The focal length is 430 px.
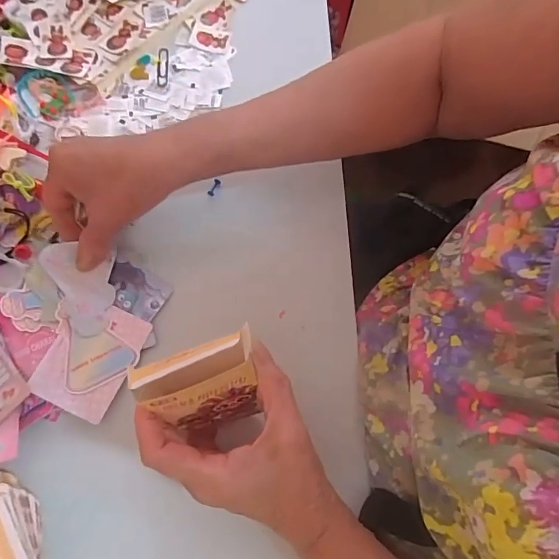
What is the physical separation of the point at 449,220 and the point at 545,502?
306 millimetres

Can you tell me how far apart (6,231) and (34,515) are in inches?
9.15

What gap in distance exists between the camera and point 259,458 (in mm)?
249

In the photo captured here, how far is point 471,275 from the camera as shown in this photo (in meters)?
0.26

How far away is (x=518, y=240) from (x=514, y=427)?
0.09m

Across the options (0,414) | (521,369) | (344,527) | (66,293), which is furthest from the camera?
(66,293)

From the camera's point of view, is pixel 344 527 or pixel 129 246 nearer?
pixel 344 527

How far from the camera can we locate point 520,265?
230 mm

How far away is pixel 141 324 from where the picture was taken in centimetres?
33.9

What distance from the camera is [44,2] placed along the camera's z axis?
0.44 metres

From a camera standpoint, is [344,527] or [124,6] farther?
[124,6]

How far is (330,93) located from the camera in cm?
31.5

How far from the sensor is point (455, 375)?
24.8 centimetres

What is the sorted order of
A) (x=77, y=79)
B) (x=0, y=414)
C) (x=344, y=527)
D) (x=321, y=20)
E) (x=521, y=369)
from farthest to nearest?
(x=321, y=20) → (x=77, y=79) → (x=0, y=414) → (x=344, y=527) → (x=521, y=369)

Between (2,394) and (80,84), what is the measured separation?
0.30 m

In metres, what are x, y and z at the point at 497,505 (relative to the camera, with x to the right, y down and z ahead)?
(0.099, 0.104, 0.201)

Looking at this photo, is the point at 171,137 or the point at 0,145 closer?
the point at 171,137

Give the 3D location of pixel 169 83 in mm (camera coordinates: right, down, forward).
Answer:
(-110, -190, 435)

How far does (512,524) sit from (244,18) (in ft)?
1.62

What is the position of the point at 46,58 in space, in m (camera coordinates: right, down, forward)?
(-0.226, -0.211, 0.416)

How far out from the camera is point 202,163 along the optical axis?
31.0 centimetres

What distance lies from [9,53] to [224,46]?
0.21m

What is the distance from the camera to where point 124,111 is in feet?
1.37
